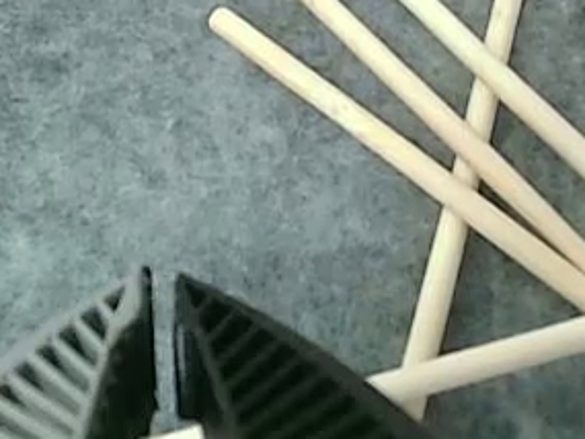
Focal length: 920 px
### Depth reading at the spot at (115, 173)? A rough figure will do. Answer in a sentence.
Along the camera's viewing axis, the spot at (115, 173) is 0.19 metres out.

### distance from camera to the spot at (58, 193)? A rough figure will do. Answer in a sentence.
The camera depth at the spot at (58, 193) is 0.19 metres.

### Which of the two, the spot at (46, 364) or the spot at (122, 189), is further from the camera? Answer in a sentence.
Of the spot at (46, 364) and the spot at (122, 189), the one farther from the camera is the spot at (122, 189).

